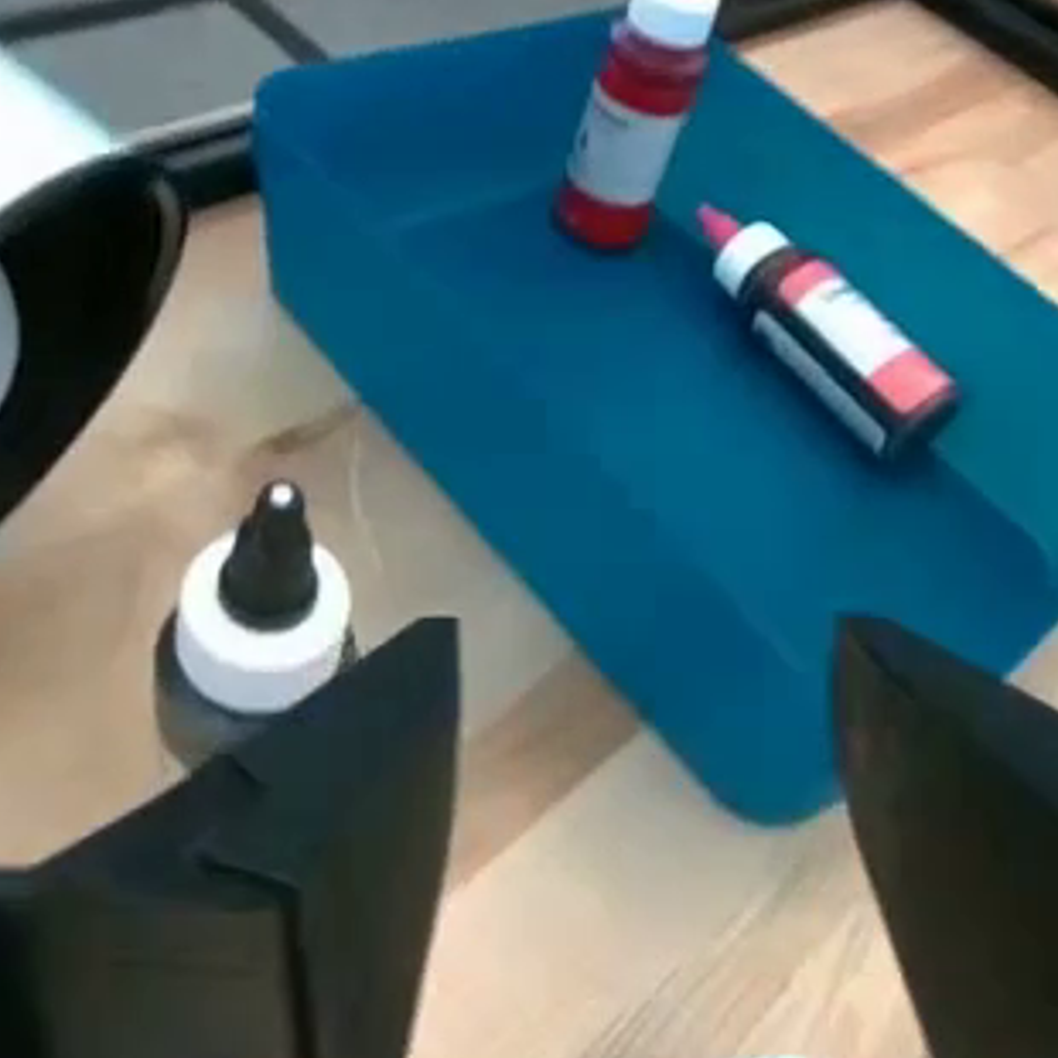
Operator: For someone facing the camera, would it be right to tell them the black cap at 267,575 is on their left compared to the small bottle at 854,360?
Robot: No.
Operator: If the image is rotated 180 degrees, which side of the black cap at 267,575 does the small bottle at 854,360 end up on: right or left?
Robot: Left.
